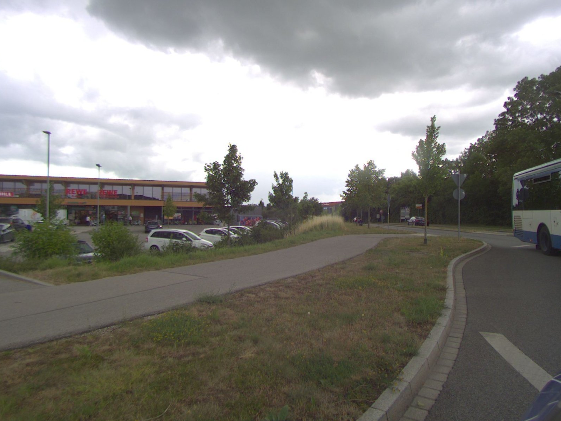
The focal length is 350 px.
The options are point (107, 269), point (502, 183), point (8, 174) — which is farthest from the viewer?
point (8, 174)

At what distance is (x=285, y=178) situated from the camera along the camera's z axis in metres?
33.7

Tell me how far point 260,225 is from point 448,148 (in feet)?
41.0

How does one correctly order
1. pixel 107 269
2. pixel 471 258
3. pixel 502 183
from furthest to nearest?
pixel 502 183 > pixel 471 258 > pixel 107 269

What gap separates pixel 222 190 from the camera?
63.0 ft

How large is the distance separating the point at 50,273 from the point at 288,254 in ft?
20.6

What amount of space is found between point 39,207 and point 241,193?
18.6 meters

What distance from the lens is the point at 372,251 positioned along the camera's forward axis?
38.6ft

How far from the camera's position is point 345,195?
37.6m

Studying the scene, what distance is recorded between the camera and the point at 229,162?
738 inches

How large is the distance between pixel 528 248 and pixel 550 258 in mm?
3178

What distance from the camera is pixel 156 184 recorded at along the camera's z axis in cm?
6835

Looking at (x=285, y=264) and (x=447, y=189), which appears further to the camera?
(x=447, y=189)

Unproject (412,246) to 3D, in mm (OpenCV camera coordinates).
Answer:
(4953, 1307, 13054)

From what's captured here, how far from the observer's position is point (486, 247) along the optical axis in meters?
13.5

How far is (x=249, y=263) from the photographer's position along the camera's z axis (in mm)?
9171

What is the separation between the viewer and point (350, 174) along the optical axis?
1523 inches

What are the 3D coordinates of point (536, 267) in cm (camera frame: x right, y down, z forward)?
(640, 137, 866)

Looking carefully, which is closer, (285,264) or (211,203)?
(285,264)

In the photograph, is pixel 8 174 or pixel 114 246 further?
pixel 8 174

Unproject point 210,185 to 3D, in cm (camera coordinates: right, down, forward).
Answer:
(-378, -129, 1870)

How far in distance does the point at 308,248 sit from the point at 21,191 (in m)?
67.2

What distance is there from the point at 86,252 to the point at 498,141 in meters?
38.8
